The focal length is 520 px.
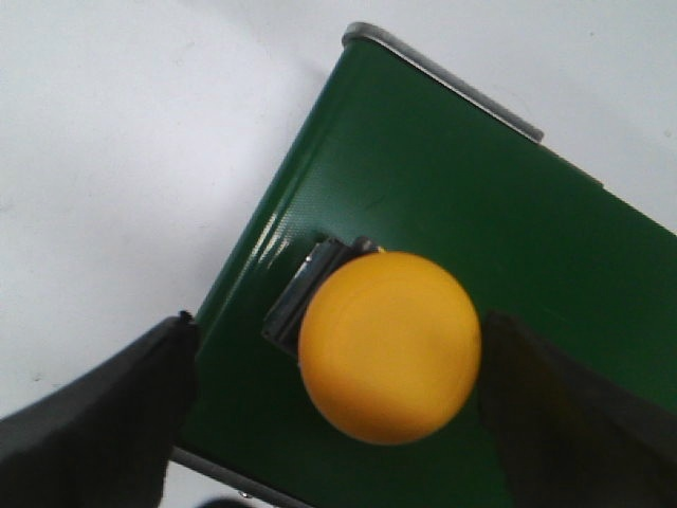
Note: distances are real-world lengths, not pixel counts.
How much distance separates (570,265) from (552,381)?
0.119 metres

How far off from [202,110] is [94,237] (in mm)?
74

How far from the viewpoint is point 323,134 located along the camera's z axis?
180mm

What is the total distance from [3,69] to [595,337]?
10.39 inches

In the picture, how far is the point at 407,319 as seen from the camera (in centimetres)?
12.0

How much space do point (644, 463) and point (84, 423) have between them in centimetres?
7.5

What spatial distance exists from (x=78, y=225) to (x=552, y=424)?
20.6 cm

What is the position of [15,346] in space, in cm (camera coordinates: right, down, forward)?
(-13.6, 4.9, 22.0)

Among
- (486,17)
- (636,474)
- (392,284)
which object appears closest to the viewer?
(636,474)

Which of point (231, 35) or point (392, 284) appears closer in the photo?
point (392, 284)

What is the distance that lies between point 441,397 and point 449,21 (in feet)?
0.678

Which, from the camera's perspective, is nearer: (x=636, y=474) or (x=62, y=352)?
(x=636, y=474)

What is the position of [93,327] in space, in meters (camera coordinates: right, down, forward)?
(-0.107, 0.042, 0.227)

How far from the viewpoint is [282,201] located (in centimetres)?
17.7

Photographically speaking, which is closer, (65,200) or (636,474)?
(636,474)

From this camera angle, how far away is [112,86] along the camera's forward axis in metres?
0.230

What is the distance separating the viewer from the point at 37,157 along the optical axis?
0.223 metres

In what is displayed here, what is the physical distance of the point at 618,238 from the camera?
20.1 cm

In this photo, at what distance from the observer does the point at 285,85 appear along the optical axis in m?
0.246

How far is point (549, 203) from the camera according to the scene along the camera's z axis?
7.69 inches

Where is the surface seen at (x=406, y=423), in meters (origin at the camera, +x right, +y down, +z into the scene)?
(0.015, 0.044, 0.119)

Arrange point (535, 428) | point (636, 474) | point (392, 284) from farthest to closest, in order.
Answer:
point (392, 284) > point (535, 428) > point (636, 474)

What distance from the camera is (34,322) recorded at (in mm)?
222
